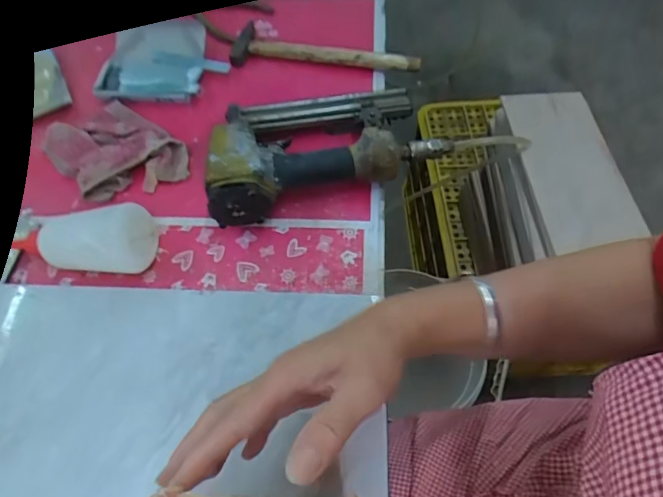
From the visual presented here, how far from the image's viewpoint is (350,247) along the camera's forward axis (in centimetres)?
43.9

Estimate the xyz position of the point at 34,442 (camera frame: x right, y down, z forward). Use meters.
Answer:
(-0.235, 0.153, 0.347)

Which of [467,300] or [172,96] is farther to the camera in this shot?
[172,96]

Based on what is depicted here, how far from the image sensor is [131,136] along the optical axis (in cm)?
51.4

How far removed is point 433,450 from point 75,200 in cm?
45.9

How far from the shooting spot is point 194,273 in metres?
0.43

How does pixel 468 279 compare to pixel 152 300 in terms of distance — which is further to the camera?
pixel 152 300

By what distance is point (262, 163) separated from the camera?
42.2 cm

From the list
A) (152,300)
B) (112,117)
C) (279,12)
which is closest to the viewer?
(152,300)

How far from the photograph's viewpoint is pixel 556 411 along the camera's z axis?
0.43 metres

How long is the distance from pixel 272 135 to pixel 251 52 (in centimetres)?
17.6

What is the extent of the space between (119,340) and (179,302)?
0.06 meters

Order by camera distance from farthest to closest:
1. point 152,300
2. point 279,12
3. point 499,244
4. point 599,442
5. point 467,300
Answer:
point 499,244
point 279,12
point 152,300
point 467,300
point 599,442

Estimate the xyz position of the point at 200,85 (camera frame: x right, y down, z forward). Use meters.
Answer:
(-0.167, -0.207, 0.557)

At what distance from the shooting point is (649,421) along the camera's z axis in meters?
0.19

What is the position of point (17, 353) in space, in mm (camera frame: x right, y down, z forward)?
(-273, 91, 382)

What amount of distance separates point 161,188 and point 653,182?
5.677 feet

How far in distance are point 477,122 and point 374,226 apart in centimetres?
70.5

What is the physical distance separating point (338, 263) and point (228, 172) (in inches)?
5.33

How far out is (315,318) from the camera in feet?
1.28

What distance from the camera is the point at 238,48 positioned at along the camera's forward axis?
1.961 feet

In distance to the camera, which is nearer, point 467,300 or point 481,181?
point 467,300

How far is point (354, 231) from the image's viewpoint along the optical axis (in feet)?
1.47
